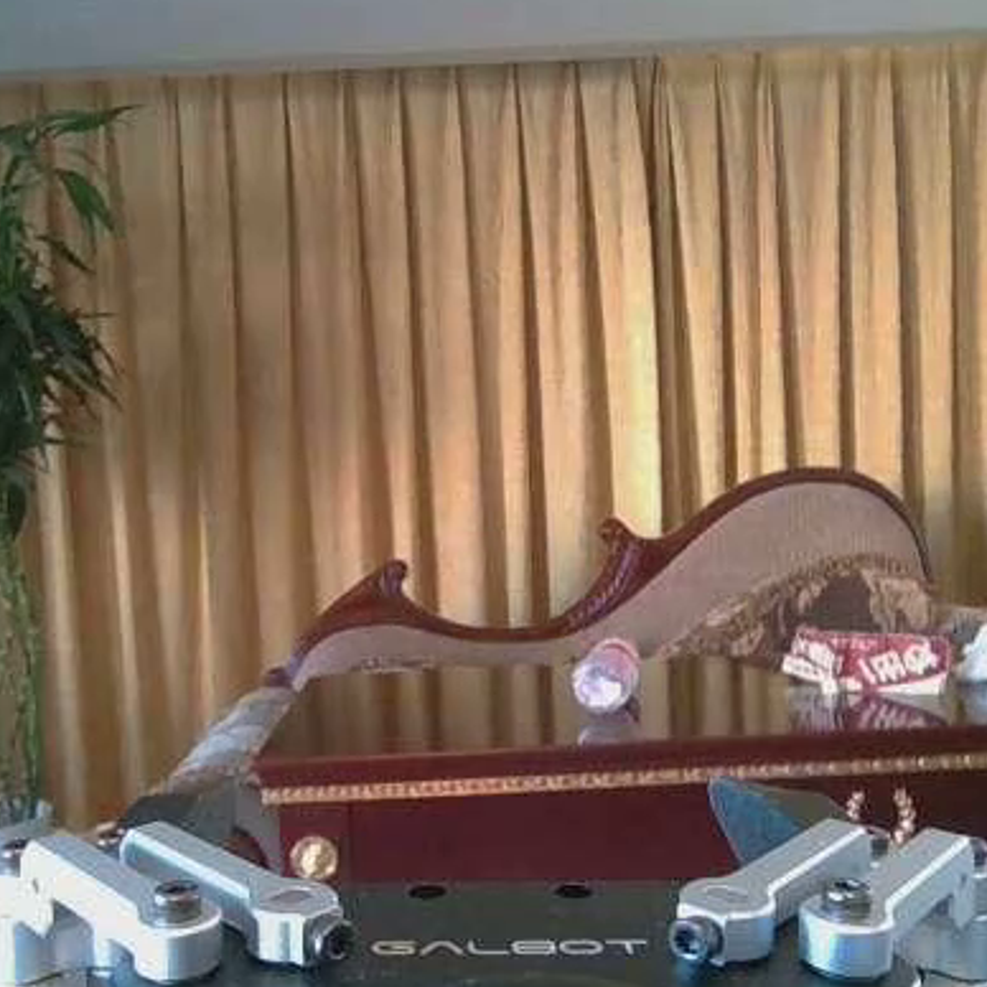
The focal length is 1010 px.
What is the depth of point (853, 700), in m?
1.066
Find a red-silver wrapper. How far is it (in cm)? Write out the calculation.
Position in the image: (833, 660)
Endpoints: (785, 656), (947, 667)
Apparent span = √((947 − 785)² + (667 − 656)²) = 162 px
Actual span ≈ 17.9 cm
Distance from the camera = focal length × actual span / apparent span = 1010 × 17.9 / 162 = 111.6 cm
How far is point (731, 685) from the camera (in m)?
1.160
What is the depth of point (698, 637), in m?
2.332
